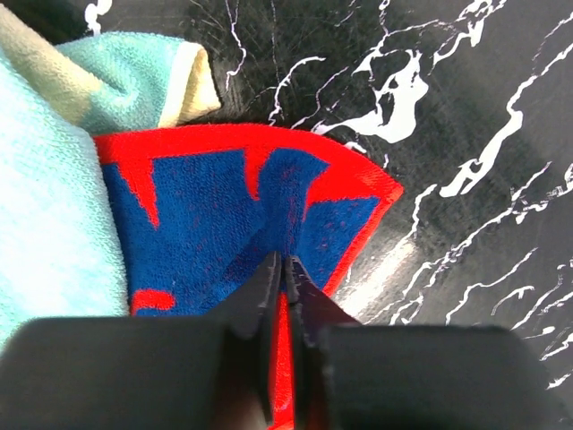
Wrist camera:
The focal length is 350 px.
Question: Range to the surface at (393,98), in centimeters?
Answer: about 15.8 cm

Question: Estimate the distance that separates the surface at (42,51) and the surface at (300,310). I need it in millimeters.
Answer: about 115 mm

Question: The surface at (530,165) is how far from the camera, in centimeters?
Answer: about 17.6 cm

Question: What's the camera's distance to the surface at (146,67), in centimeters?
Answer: about 12.8 cm

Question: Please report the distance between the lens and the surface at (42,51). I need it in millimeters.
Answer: about 112 mm

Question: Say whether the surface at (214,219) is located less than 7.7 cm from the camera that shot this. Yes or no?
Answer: no

